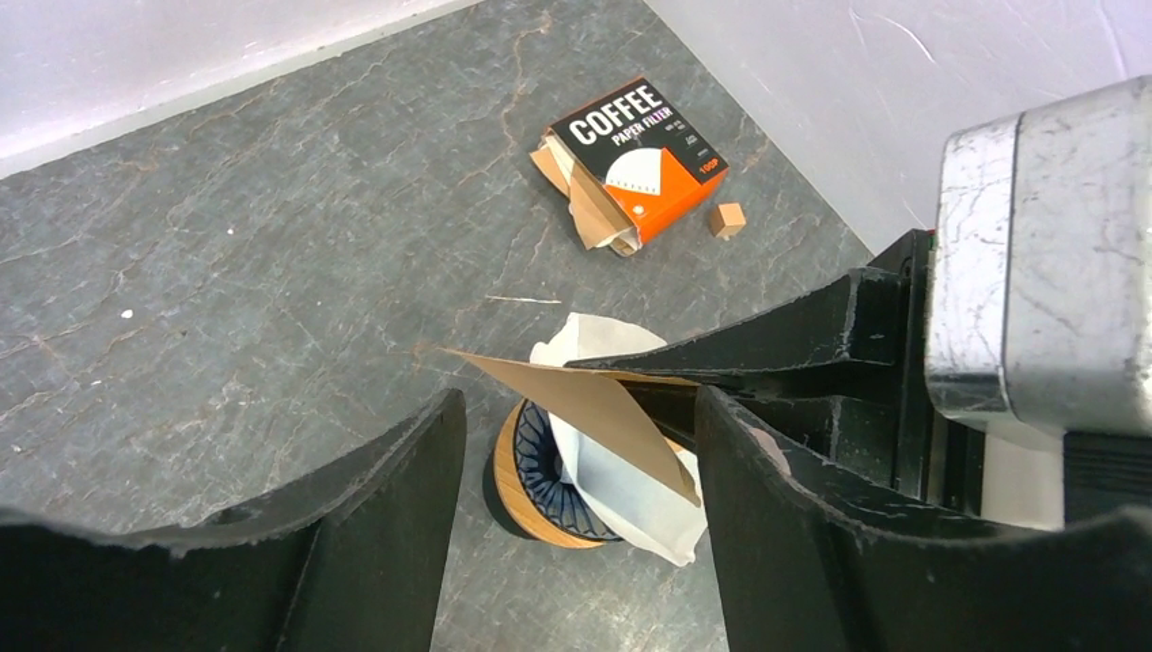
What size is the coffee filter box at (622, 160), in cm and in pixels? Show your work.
Real span ~ 13.8 cm
Edges: (583, 108), (669, 223)
Span in pixels = sqrt((669 - 583)**2 + (223 - 108)**2) = 144 px
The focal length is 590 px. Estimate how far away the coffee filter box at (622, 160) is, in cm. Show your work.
Distance from the camera = focal length * real span / span in pixels = 590 * 13.8 / 144 = 56.5 cm
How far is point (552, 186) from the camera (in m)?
0.587
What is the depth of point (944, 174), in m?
0.082
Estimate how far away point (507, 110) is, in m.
0.606
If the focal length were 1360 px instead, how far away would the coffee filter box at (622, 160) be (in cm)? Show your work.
Distance from the camera = focal length * real span / span in pixels = 1360 * 13.8 / 144 = 130.3 cm
